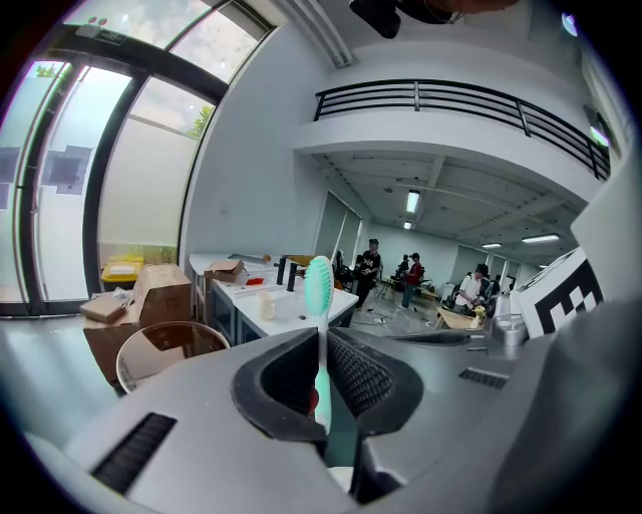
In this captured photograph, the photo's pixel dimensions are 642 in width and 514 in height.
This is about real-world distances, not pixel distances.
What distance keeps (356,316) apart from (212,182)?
332.4 centimetres

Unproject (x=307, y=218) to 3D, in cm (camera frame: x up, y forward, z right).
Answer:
(71.6, 290.3, -25.6)

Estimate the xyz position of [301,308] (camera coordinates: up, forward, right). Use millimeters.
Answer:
(-346, 936, -123)

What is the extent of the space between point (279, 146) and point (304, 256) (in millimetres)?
1957

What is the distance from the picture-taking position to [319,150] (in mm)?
2010

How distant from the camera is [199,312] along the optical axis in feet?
4.473

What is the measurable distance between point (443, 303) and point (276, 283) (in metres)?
6.465

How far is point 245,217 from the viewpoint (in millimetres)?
1745

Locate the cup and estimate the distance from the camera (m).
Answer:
(266,302), 0.559 m

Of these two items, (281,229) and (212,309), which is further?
(281,229)

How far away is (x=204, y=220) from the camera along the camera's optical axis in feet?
4.342

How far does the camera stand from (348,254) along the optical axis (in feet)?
18.896

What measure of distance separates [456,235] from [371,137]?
5.334 meters

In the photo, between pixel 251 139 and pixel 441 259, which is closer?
pixel 251 139

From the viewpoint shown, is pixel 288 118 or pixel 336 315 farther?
pixel 288 118

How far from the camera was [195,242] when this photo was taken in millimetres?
1290

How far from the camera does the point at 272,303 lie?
568mm

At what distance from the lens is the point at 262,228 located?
2.022 m
